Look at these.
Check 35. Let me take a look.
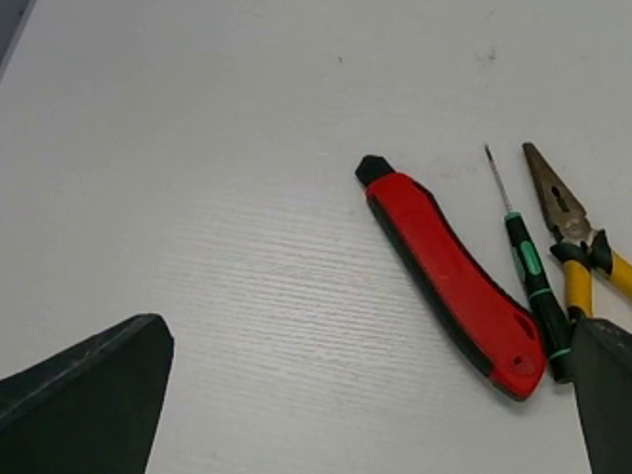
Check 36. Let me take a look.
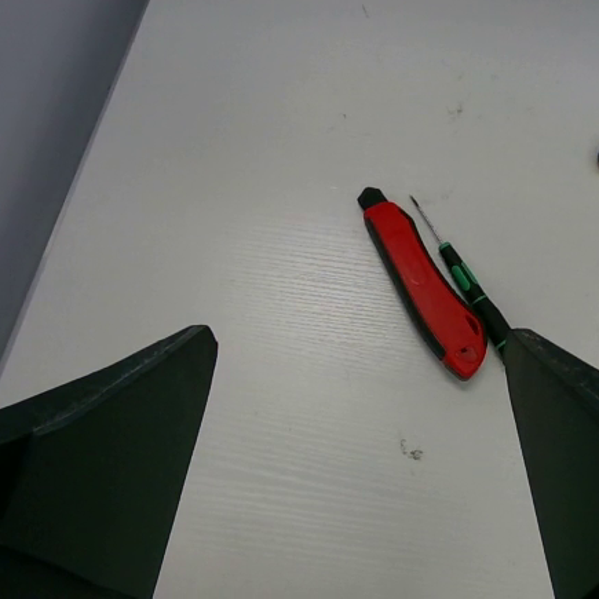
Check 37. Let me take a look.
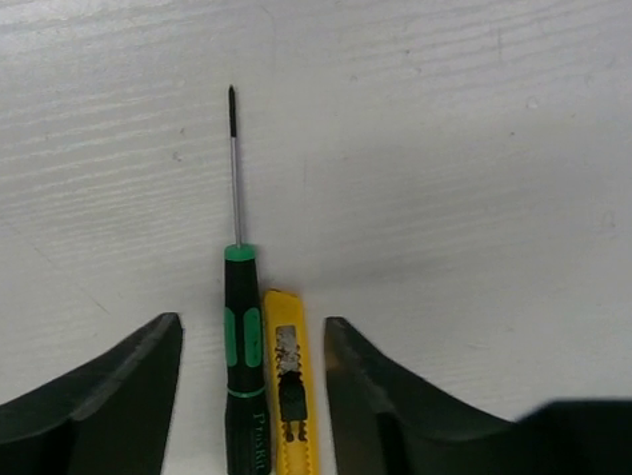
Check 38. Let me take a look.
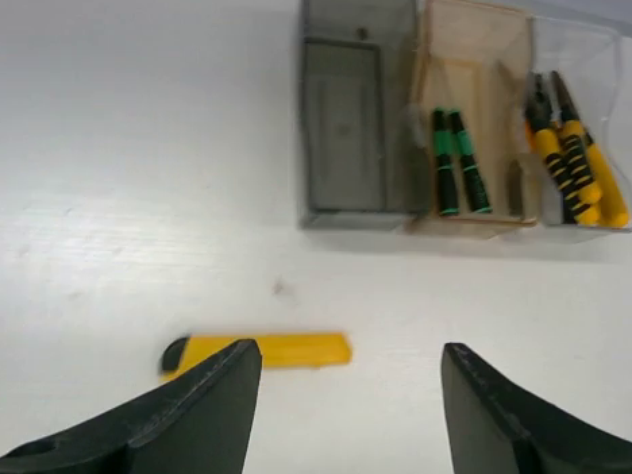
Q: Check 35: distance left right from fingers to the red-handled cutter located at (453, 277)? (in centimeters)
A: 3.4 cm to the right
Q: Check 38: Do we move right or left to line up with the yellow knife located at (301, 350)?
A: left
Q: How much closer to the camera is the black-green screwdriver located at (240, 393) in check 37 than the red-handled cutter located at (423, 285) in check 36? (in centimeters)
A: 18.5 cm
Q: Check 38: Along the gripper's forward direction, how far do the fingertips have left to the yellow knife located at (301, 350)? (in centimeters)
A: about 11.7 cm
